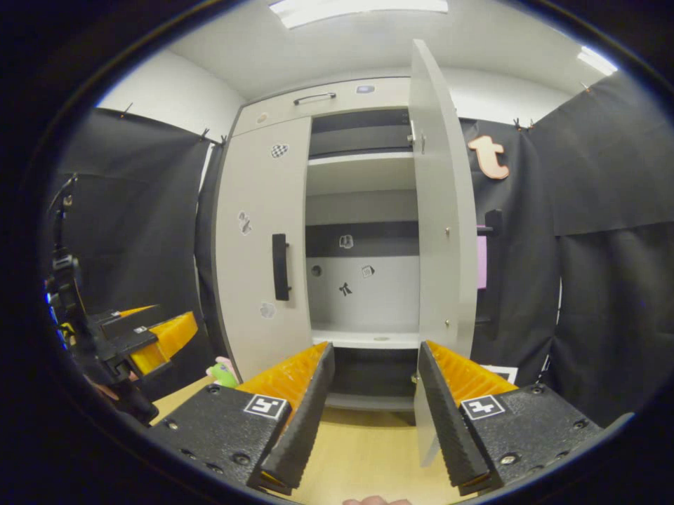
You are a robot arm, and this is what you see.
Q1. What depth would a depth sensor at the camera report for the pale shelf at pixel (x=363, y=338)?
A1. The pale shelf at pixel (x=363, y=338) lies at roughly 516 mm from the camera.

Q2. Depth estimate for the point at (x=303, y=146), please.
A2. From where the picture was taken, the point at (x=303, y=146) is about 469 mm away.

Q3. If I drew a straight line from the green toy at pixel (x=222, y=371) to the point at (x=303, y=146), how long would it be?
A3. The distance from the green toy at pixel (x=222, y=371) to the point at (x=303, y=146) is 889 mm.

